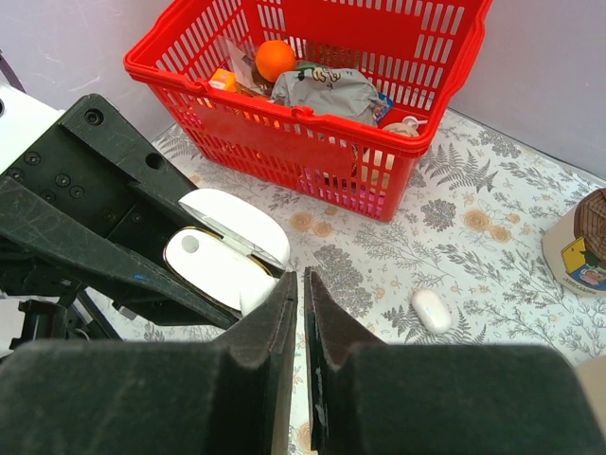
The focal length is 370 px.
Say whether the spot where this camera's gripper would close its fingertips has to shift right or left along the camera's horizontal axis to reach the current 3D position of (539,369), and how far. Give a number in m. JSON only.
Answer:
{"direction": "right", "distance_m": 0.022}

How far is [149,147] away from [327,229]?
18.37 inches

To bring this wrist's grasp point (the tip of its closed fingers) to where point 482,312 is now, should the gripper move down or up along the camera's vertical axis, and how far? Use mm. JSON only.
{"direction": "down", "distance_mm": 98}

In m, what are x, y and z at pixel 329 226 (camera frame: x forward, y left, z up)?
(0.633, -0.045, 0.009)

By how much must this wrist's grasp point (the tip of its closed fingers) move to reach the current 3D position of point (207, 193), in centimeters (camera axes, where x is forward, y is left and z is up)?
(0.3, 3.8, 3.5)

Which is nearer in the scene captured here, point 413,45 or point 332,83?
point 332,83

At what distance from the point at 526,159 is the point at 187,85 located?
0.574 meters

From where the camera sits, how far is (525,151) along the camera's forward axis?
658mm

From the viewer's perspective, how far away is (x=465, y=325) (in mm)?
530

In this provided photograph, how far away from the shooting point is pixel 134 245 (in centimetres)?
20.1

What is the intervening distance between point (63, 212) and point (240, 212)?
0.316ft

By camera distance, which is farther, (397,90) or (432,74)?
(397,90)

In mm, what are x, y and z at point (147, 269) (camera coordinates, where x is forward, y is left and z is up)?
(162, 68, -17)

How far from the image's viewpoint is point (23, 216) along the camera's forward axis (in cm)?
15.6

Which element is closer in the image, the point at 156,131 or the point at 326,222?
the point at 326,222

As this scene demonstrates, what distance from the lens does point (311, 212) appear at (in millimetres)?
650

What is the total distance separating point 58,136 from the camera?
17.4 centimetres

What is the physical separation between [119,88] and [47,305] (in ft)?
1.441

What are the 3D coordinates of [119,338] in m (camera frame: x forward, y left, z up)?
(0.583, 0.290, -0.169)

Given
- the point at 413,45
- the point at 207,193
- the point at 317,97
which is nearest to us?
the point at 207,193

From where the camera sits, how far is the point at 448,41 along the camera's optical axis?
58.8 centimetres

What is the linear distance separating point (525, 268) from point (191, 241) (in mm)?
553

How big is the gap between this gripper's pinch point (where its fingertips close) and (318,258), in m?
0.459

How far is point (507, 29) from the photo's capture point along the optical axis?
0.568 metres

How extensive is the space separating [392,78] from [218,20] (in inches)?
12.94

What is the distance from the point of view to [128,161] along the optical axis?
17.5 cm

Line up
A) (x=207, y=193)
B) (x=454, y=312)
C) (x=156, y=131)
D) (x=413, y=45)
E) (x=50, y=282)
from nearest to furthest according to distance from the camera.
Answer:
(x=207, y=193), (x=50, y=282), (x=454, y=312), (x=413, y=45), (x=156, y=131)
